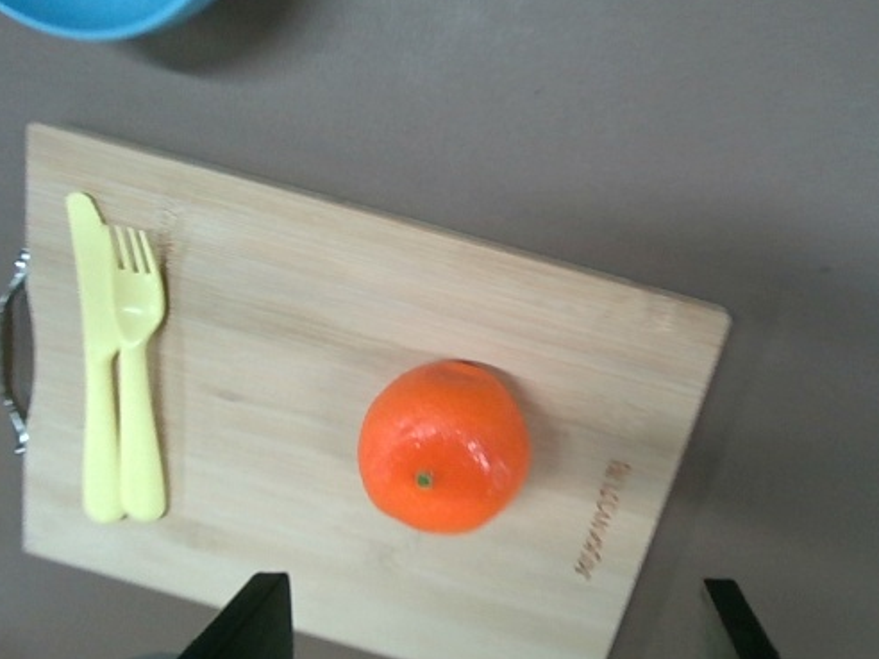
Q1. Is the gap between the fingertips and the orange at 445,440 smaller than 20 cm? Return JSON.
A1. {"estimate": true}

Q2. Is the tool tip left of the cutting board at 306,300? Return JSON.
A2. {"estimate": false}

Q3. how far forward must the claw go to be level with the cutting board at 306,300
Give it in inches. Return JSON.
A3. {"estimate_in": 6.7}

